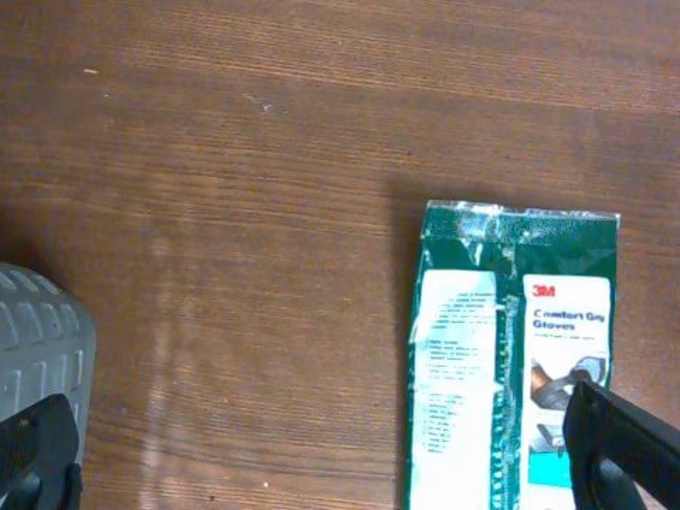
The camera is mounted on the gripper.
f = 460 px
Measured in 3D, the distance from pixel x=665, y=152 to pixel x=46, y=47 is 44.3cm.
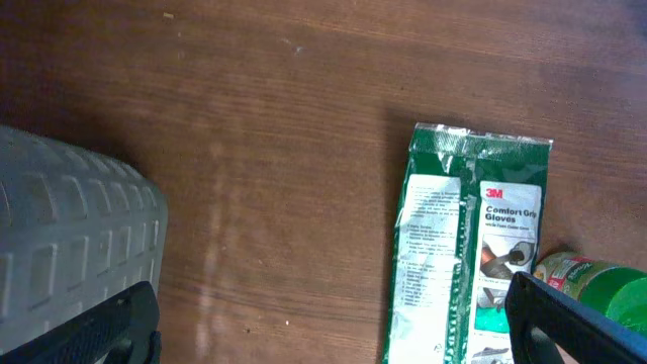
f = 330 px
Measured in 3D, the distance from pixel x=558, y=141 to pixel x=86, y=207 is 37.6cm.
